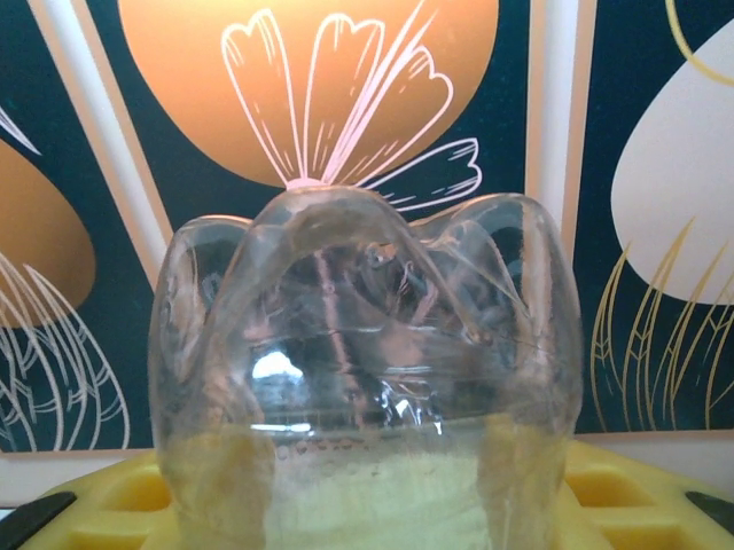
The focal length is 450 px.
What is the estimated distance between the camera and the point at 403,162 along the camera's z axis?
36.1 centimetres

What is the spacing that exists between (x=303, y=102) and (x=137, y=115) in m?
0.135

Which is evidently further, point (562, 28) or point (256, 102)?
point (256, 102)

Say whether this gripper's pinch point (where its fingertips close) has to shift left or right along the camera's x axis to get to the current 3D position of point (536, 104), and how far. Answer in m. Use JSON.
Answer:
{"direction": "right", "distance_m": 0.123}

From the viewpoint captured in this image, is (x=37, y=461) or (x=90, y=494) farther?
(x=37, y=461)

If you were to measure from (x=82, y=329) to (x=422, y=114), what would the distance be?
41.0cm

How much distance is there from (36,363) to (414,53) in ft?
1.697

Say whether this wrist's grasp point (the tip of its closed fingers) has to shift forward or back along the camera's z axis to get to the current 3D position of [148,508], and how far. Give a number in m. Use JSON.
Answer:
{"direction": "back", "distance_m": 0.020}

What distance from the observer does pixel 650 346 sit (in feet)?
1.412

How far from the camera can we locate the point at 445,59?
322 mm

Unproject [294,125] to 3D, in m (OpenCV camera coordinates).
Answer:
(-0.057, -0.121, 0.353)

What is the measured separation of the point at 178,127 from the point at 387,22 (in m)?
0.181

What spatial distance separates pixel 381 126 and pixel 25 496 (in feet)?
2.349

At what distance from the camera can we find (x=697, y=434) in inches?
18.96

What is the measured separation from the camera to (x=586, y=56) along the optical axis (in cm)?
31.4

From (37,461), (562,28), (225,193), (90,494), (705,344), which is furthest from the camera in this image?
(37,461)

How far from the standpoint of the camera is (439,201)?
0.375 m

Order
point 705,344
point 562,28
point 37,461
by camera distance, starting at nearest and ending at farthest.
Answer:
point 562,28, point 705,344, point 37,461

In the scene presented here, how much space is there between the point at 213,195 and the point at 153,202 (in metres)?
0.057

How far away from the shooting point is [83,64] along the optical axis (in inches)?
13.46

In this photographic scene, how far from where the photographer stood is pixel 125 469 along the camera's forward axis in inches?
3.02

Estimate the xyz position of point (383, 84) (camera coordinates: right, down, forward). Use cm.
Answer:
(1.2, -14.4, 33.3)

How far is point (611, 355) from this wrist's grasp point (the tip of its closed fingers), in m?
0.421

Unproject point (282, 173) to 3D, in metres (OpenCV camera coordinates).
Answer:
(-0.069, -0.088, 0.373)

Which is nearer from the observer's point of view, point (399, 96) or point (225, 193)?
point (399, 96)

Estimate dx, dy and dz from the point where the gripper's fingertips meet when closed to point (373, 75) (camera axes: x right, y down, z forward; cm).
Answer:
(0.3, -18.4, 23.7)

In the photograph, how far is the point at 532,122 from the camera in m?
0.338
